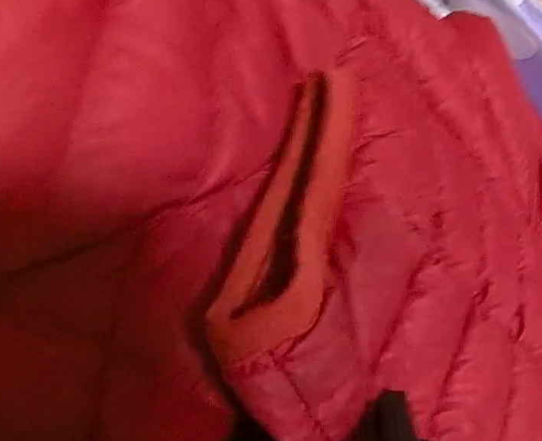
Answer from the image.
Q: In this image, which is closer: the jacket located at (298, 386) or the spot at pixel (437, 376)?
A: The jacket located at (298, 386), by the look of it.
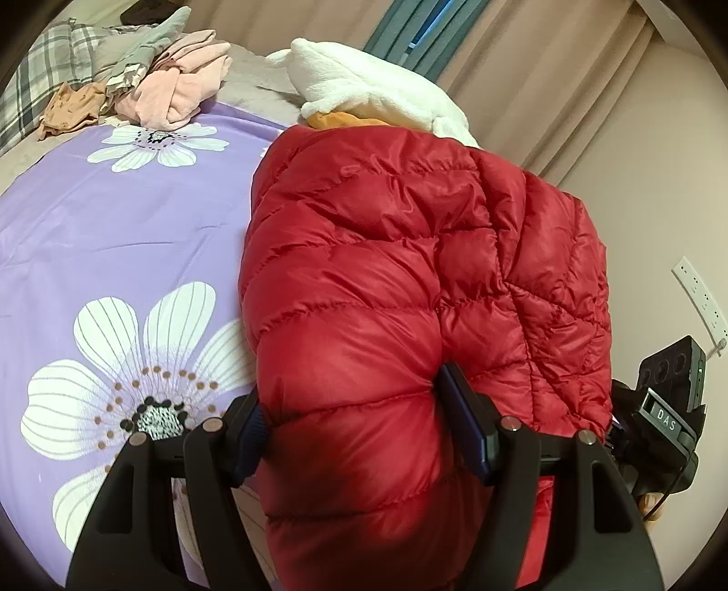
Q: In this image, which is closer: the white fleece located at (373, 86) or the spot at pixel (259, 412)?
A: The spot at pixel (259, 412), by the look of it.
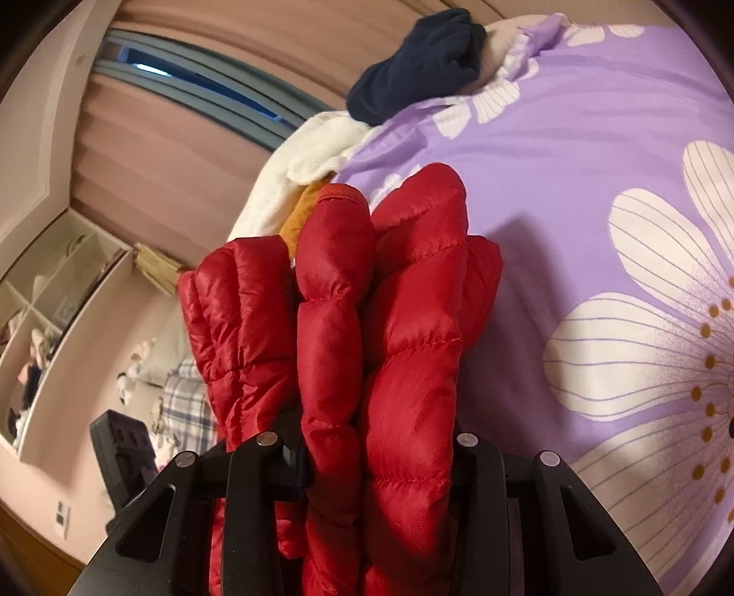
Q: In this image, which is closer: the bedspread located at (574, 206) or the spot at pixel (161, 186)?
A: The bedspread located at (574, 206), by the look of it.
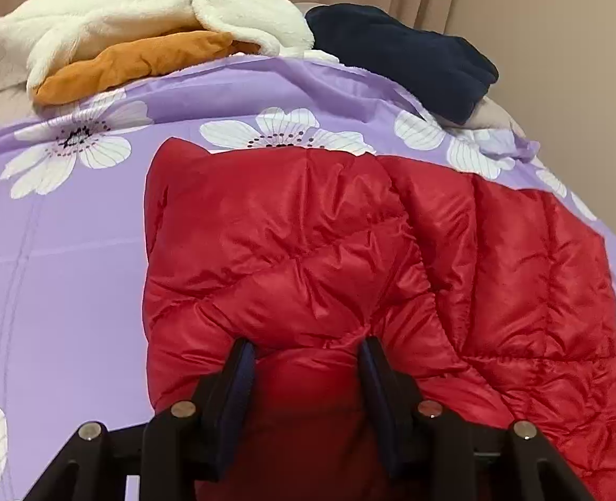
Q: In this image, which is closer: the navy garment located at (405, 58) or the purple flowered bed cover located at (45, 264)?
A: The purple flowered bed cover, by the look of it.
